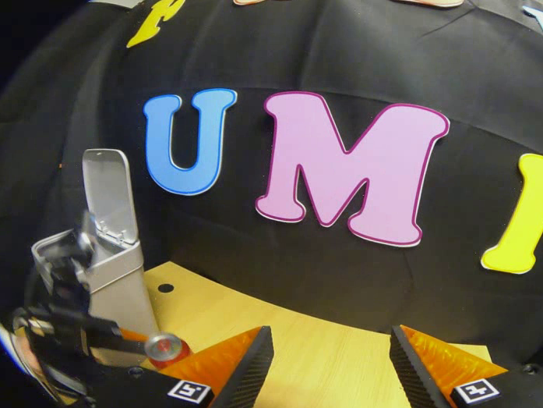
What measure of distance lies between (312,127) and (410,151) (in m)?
0.18

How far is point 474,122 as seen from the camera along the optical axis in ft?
0.94

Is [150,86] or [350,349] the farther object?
[150,86]

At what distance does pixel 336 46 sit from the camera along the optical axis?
1.200 ft

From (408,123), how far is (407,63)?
13.5 centimetres

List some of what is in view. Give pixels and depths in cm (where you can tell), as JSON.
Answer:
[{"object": "bin", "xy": [125, 281], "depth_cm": 37.6}, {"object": "can", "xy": [166, 346]}]

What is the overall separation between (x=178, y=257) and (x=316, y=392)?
0.59m

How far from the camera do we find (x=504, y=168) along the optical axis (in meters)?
0.28

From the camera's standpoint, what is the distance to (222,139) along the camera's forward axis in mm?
524

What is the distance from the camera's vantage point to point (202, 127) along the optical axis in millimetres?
538

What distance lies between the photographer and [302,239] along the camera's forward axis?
0.51m

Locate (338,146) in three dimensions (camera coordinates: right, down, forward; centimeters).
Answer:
(11.3, -11.7, 41.0)

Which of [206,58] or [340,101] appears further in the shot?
[206,58]

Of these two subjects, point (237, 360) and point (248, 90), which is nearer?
point (237, 360)

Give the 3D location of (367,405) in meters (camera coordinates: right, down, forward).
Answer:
(0.159, 0.451, 0.300)

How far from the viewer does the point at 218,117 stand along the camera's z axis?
1.681ft

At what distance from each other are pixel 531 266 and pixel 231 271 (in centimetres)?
75.3

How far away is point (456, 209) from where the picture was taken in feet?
1.12
